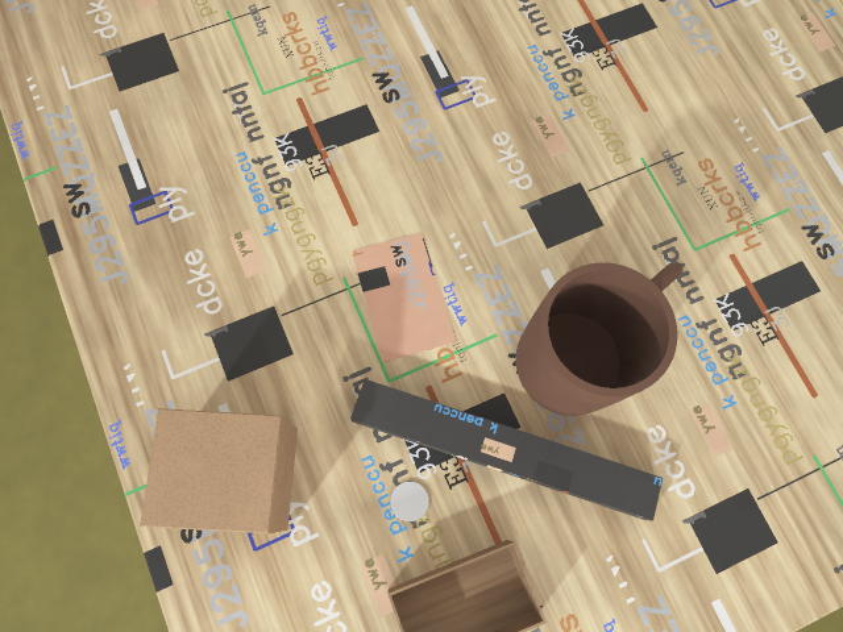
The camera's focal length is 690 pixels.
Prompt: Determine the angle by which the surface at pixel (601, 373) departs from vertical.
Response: 90°.

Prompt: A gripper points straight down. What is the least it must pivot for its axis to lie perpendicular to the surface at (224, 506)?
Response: 0°.

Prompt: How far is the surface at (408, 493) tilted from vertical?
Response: 90°.

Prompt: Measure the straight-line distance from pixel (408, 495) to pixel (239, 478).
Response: 11.9 cm.

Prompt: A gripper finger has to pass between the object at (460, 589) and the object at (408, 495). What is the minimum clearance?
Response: 3.3 cm.

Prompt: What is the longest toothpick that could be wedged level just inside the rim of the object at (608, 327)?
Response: 7.0 cm.

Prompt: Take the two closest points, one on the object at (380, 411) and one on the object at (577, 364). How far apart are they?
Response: 2.1 cm.

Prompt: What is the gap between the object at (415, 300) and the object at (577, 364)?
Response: 4.4 cm.

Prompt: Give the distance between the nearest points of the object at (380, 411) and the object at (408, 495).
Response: 2.5 cm.

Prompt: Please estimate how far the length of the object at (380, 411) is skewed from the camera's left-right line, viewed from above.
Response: 18°.

